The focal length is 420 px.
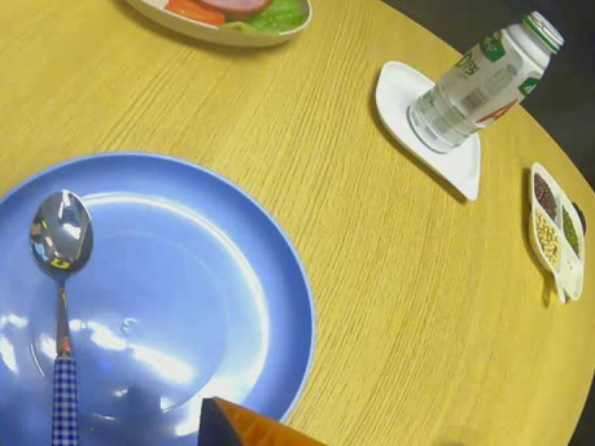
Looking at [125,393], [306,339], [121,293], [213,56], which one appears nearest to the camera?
[125,393]

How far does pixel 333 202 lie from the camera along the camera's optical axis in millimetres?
323

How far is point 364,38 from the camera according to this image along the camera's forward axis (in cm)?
47.7

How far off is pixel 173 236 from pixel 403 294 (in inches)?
7.26

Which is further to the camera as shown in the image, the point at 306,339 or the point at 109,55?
the point at 109,55

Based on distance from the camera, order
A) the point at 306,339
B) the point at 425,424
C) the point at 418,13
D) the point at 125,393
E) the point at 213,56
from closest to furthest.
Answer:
the point at 125,393, the point at 306,339, the point at 425,424, the point at 213,56, the point at 418,13

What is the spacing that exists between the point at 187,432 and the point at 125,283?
0.336 feet

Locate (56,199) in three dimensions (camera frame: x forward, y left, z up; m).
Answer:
(0.203, 0.129, 0.016)

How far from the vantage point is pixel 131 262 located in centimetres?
22.4

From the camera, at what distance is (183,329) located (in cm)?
22.3

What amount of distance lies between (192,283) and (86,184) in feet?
0.296

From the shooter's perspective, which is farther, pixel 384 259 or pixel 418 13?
pixel 418 13

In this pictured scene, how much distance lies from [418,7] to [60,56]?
0.520 meters

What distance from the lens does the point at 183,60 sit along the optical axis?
330 millimetres

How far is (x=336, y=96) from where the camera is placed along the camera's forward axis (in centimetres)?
38.7

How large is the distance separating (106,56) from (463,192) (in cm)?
35.0

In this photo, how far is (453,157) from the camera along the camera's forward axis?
1.386 ft

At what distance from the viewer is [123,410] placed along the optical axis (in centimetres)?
18.9

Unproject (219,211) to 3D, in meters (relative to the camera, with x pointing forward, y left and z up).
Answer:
(0.255, 0.047, 0.008)

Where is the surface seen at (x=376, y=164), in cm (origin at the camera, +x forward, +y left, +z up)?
(36.7, -7.2, 5.7)

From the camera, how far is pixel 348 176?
1.124 ft

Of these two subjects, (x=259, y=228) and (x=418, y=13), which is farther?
(x=418, y=13)

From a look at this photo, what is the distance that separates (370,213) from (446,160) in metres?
0.142
